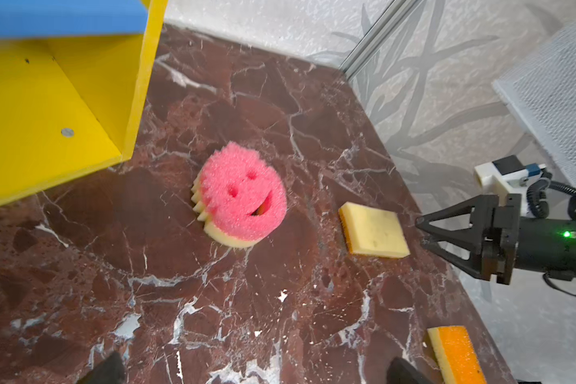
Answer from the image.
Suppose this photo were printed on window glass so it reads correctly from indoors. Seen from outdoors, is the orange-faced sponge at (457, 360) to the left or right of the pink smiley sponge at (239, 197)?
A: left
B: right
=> A
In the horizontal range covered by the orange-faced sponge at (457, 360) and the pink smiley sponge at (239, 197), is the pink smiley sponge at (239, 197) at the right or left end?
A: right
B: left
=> B
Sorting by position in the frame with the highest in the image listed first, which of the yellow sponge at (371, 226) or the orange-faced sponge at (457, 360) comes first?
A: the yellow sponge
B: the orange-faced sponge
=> A
